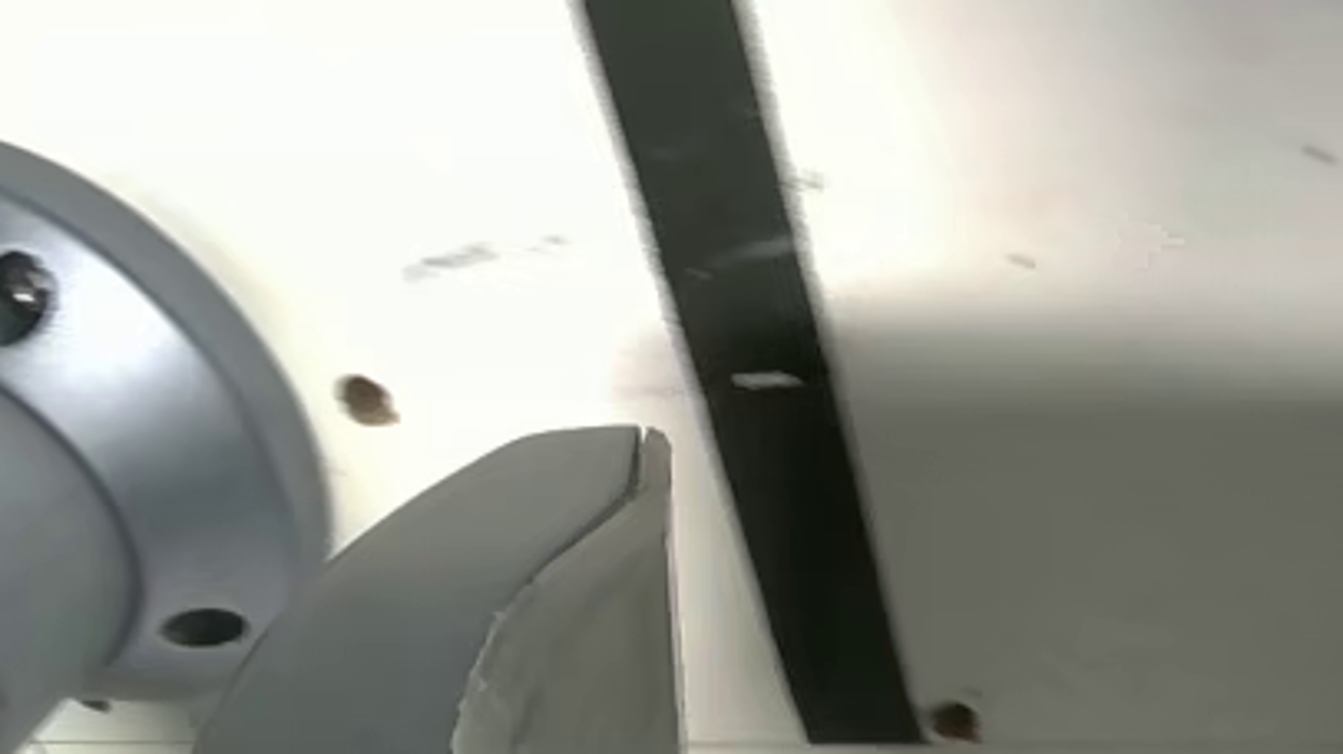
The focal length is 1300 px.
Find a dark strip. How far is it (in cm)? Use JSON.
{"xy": [719, 259], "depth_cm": 16.6}
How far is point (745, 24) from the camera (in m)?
0.147
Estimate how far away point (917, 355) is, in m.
0.166
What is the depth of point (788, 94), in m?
0.150
